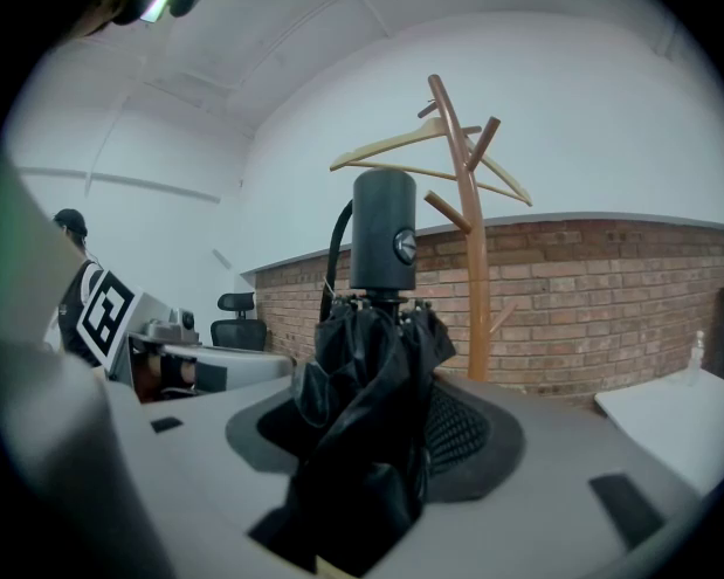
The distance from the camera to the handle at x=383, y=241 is 9.2cm.
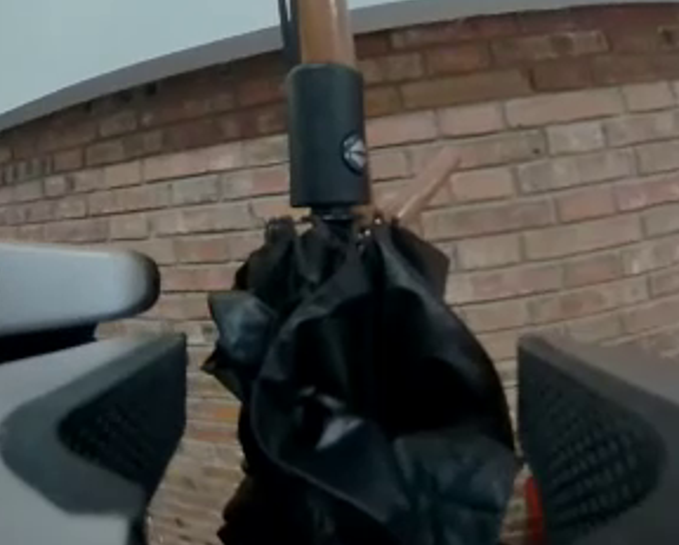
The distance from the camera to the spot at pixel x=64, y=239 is 75.8cm.
